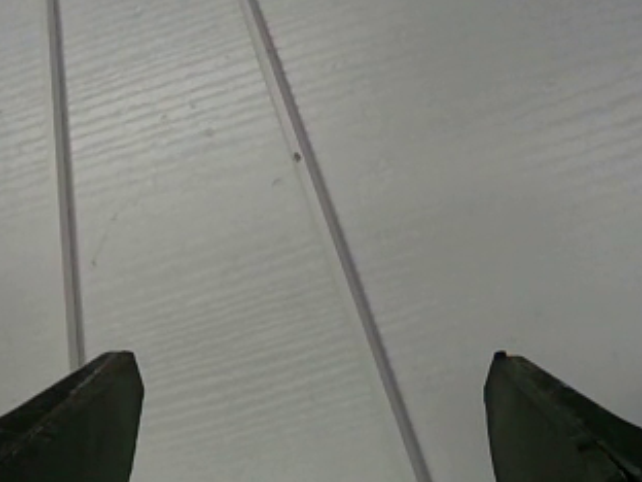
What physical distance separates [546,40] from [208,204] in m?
0.122

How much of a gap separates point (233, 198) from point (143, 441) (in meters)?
0.094

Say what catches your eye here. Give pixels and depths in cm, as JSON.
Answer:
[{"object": "single pale stick", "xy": [326, 221], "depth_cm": 27.0}]

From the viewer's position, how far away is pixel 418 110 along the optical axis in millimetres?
262

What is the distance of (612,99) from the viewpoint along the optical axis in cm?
24.8

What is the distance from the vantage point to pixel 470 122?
0.258m

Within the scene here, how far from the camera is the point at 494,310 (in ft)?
0.850

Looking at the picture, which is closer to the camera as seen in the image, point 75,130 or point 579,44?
point 579,44

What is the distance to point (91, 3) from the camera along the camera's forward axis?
285 mm

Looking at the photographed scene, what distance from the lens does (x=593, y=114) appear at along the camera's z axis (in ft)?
0.819

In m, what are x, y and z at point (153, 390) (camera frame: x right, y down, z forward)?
(-0.060, 0.053, 0.287)

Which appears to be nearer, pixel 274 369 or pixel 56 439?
pixel 56 439

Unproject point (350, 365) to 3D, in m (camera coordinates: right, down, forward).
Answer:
(0.010, 0.042, 0.271)

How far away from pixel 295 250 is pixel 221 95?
0.191ft

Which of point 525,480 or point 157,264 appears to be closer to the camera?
point 525,480

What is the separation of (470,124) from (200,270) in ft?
0.338

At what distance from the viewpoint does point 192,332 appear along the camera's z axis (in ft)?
0.927

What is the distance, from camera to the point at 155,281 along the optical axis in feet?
0.935
